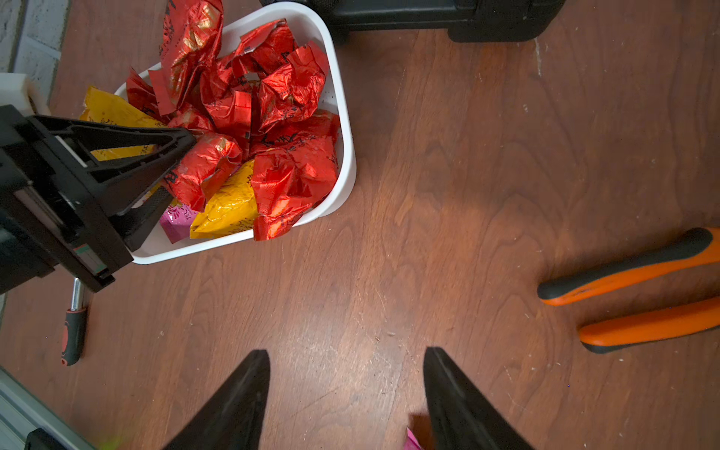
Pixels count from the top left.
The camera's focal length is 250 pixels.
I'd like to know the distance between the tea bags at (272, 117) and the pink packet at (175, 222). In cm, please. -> About 15.1 cm apart.
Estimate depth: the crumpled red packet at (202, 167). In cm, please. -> It's about 18.3 cm away.
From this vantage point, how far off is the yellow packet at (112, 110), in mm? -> The camera is 205 mm from the yellow packet at (112, 110).
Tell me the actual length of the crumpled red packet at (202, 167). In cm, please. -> Maybe 6.0 cm.
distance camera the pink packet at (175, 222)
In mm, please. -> Somewhere near 259 mm.
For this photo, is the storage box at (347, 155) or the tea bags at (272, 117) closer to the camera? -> The storage box is closer to the camera.
